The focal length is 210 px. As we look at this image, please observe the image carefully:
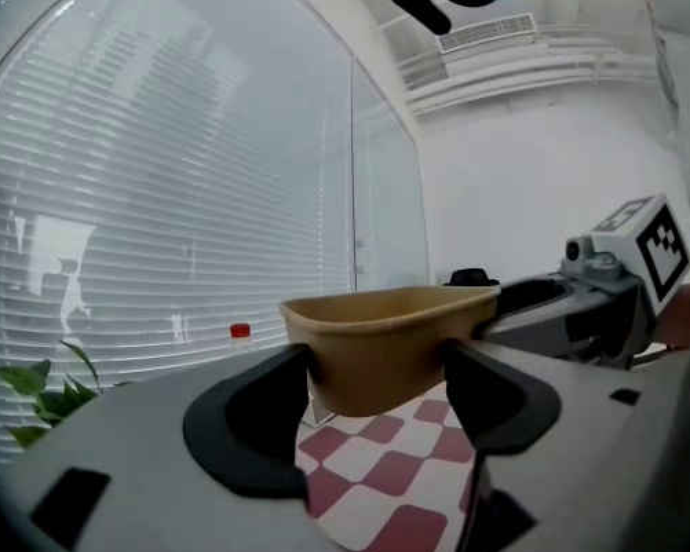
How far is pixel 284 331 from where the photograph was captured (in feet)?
1.814

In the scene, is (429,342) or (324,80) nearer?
(429,342)

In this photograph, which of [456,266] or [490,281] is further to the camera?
[456,266]

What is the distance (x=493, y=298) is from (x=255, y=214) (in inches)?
20.49

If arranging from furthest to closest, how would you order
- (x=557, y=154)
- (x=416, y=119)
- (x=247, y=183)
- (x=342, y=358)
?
(x=416, y=119)
(x=557, y=154)
(x=247, y=183)
(x=342, y=358)

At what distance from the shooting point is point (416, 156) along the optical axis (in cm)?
154.2

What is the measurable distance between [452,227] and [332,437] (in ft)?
5.740

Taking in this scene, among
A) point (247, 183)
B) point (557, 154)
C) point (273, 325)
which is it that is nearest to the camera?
point (247, 183)

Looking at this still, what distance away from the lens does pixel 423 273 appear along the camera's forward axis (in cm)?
145.1

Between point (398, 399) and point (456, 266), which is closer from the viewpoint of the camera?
point (398, 399)

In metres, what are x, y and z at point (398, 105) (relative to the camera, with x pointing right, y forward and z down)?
(0.391, 1.283, -1.357)

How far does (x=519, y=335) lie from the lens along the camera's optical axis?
95 mm

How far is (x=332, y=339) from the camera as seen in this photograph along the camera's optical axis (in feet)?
0.273

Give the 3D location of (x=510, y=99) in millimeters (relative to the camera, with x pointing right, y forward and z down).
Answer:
(1555, 1177, -1687)

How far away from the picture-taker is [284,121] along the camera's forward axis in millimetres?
531

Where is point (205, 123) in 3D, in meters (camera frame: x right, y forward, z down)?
(-0.329, 0.359, -0.328)

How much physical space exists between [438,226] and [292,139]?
150.4cm

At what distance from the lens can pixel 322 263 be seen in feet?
2.220

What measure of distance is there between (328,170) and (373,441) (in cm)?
77.2

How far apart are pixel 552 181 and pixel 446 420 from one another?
1970mm

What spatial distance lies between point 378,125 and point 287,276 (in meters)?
1.012

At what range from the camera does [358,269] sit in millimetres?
806

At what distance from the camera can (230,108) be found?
395 mm
